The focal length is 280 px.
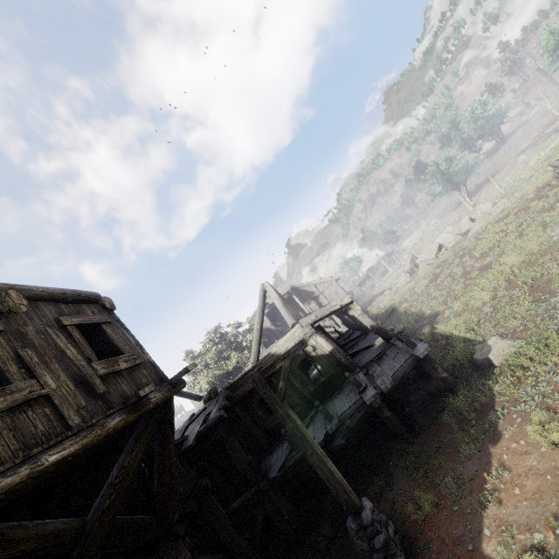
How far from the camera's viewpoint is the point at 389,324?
20.9 m

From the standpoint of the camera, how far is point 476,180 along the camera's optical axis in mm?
64938

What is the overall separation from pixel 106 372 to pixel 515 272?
1507cm

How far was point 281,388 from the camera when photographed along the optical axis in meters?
6.18

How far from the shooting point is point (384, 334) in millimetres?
11773

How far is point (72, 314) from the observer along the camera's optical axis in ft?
19.2

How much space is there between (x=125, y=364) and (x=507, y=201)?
2681cm

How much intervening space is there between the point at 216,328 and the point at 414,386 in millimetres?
22811

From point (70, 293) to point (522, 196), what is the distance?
24.3 metres

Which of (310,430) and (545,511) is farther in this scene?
(310,430)

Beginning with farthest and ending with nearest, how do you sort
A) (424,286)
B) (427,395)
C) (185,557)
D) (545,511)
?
(424,286), (427,395), (185,557), (545,511)

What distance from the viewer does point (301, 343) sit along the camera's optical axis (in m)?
6.08

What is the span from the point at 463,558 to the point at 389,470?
12.1 ft

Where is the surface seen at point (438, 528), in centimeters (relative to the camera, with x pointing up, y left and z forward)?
(-504, -321, 565)

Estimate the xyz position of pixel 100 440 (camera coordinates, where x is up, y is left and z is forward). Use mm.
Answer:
(-2426, 2702, 4207)

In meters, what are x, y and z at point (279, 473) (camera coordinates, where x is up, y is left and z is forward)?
(-6.33, -0.01, 9.10)

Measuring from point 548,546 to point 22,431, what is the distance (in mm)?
7464

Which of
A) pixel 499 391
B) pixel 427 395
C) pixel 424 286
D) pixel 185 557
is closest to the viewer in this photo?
pixel 185 557

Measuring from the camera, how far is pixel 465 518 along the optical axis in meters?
5.40

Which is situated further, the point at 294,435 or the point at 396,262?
the point at 396,262

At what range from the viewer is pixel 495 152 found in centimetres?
7400

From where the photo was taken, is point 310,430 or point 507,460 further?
point 310,430

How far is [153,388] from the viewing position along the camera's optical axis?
542cm
